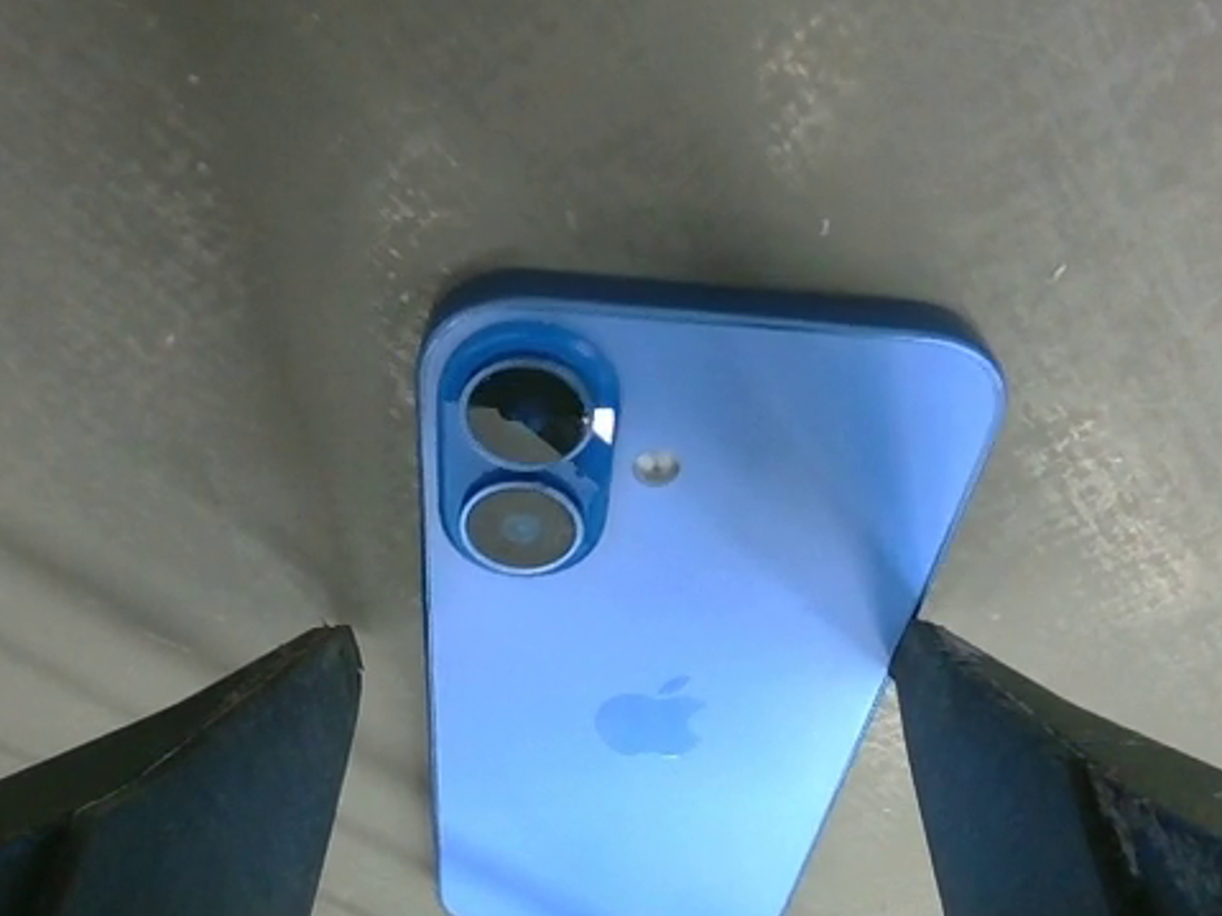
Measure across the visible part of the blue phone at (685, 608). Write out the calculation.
Actual span ≈ 6.9 cm
Opposite edges: (426, 595), (910, 620)
Span in the image = sqrt((910 - 426)^2 + (620 - 595)^2) = 485 px
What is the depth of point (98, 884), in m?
0.08
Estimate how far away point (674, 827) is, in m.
0.18
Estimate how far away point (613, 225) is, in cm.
11.1
